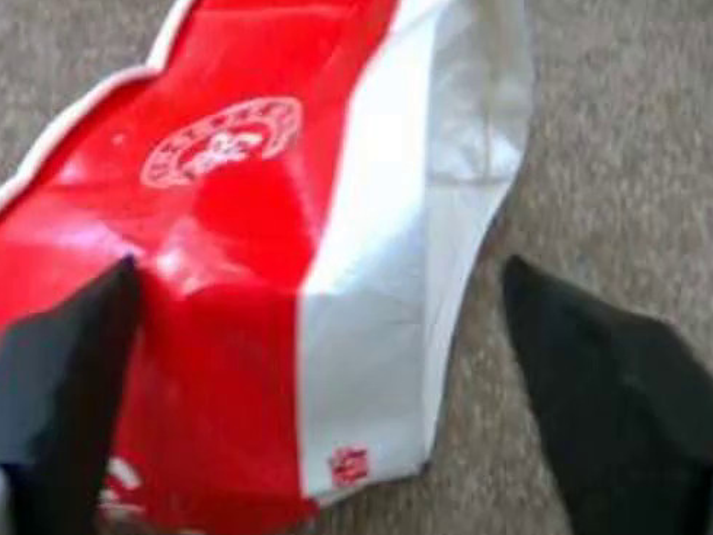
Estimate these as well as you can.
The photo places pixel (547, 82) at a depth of 24.4cm.
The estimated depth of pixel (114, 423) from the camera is 11.0cm.
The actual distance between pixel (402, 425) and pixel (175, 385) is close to 4.2cm.
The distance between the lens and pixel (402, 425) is 13.3cm.
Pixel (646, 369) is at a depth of 9.8cm.
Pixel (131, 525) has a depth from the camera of 14.3cm.
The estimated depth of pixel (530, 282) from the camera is 12.5cm.
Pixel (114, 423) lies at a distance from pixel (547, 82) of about 17.9cm.
